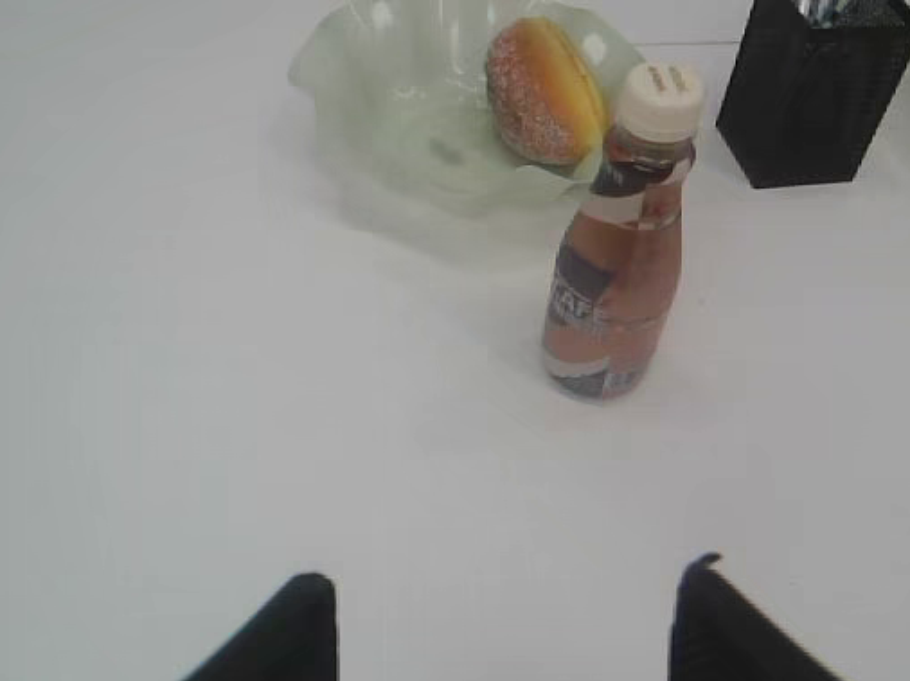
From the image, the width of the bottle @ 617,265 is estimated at 4.8 centimeters.
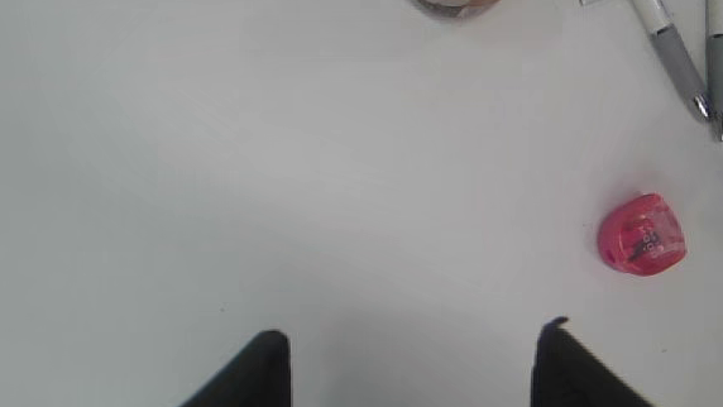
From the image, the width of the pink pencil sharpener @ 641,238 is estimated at 4.1 centimeters.
